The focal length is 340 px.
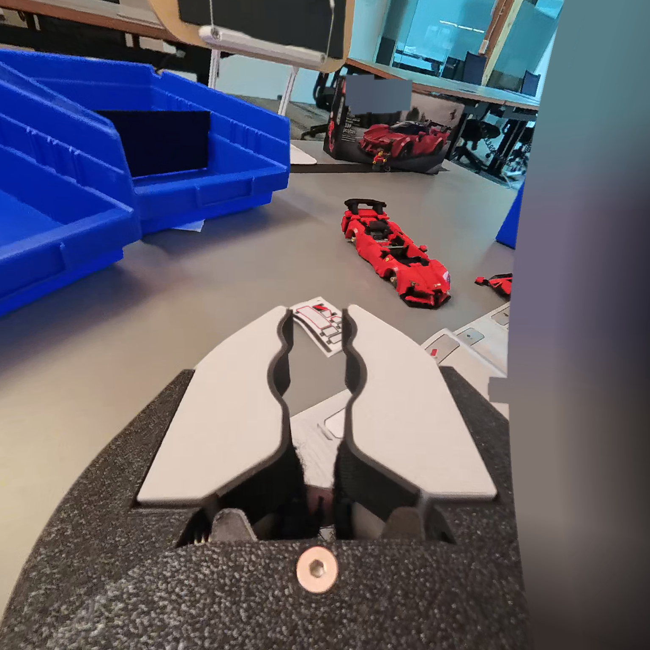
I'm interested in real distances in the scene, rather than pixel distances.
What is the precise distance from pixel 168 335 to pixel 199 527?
221 mm

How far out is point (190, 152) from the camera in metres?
0.475

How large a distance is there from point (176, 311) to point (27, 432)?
12.6cm

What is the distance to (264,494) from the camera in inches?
2.76

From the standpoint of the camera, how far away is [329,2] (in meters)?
0.570

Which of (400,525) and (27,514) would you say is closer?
(400,525)

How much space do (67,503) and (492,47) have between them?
533.0 cm

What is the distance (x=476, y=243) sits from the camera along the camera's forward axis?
54.8 centimetres

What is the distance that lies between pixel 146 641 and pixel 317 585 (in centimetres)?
2.4

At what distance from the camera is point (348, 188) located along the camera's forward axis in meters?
0.612

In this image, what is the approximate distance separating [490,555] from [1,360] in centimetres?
27.8

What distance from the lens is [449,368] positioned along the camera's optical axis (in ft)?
0.311

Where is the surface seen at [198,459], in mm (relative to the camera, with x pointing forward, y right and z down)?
(69, -26, 28)

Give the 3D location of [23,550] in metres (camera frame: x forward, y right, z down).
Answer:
(0.145, -0.133, 0.100)

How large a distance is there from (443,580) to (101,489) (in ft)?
0.203

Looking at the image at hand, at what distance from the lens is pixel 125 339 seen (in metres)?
0.246

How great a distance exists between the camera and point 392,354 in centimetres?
9.9

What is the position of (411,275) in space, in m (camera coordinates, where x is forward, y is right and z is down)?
(0.366, 0.092, -0.052)

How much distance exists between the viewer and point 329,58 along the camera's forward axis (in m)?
0.610
